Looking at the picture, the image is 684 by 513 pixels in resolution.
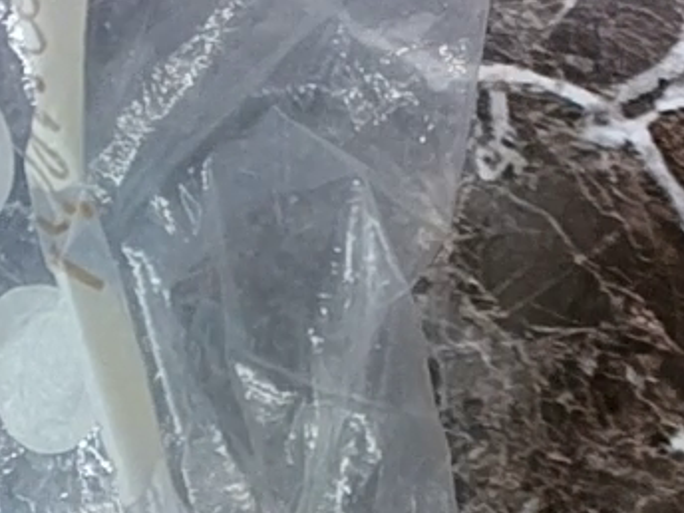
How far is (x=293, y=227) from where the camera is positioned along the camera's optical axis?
143mm

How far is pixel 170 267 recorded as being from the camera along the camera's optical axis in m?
0.134

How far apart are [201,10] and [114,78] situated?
0.026 metres

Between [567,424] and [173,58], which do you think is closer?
[567,424]

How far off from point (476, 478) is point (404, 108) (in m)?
0.079

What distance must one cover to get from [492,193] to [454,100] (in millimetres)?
24

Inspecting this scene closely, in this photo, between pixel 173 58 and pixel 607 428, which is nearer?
pixel 607 428

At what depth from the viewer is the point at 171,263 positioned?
0.440 ft

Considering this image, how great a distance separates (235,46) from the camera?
0.148 meters

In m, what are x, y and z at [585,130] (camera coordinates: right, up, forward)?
(0.049, 0.025, 0.129)

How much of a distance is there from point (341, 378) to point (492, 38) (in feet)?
0.268

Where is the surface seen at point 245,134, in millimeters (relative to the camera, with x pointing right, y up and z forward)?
(-21, 27, 145)

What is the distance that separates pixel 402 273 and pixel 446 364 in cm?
2.1

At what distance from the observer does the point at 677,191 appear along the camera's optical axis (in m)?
0.116

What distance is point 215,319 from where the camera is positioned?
5.25 inches

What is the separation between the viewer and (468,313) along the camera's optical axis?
134 millimetres

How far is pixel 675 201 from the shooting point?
11.6 centimetres

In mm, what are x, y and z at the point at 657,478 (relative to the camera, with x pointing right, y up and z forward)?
(56, -36, 105)

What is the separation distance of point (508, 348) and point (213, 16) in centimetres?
9.6

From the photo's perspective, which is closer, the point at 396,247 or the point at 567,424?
the point at 567,424

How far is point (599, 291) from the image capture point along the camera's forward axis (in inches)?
4.74
